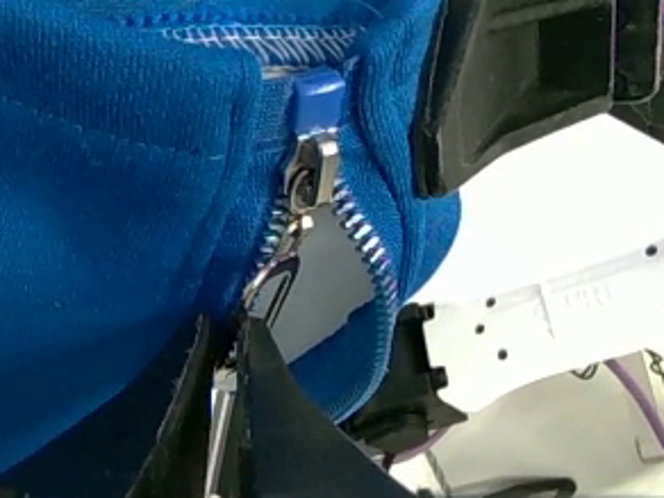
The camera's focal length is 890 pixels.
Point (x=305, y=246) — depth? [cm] 14.2 cm.
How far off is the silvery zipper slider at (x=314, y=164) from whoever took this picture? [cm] 13.1 cm.
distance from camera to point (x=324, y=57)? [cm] 13.4 cm.
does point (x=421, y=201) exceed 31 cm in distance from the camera No.
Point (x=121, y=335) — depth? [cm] 13.3 cm.
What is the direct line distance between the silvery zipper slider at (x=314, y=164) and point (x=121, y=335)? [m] 0.039 m.
